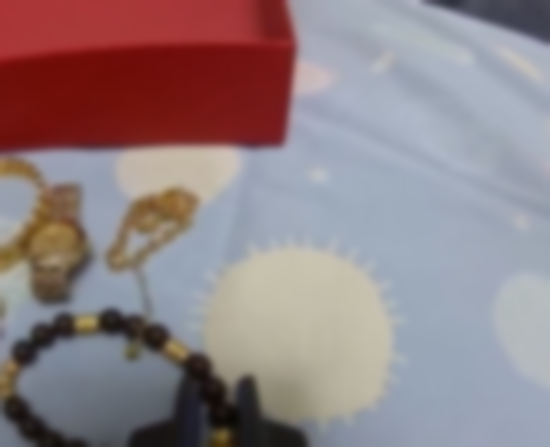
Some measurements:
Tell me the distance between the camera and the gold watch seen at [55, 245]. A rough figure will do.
About 14 centimeters
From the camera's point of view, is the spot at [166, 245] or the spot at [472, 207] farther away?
The spot at [472, 207]
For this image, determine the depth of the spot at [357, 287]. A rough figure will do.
About 15 centimeters
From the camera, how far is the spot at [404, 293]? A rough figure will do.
About 15 centimeters
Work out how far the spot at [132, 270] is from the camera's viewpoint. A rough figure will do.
About 15 centimeters
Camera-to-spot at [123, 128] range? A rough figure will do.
About 18 centimeters
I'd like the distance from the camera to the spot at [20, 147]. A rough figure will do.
About 18 centimeters
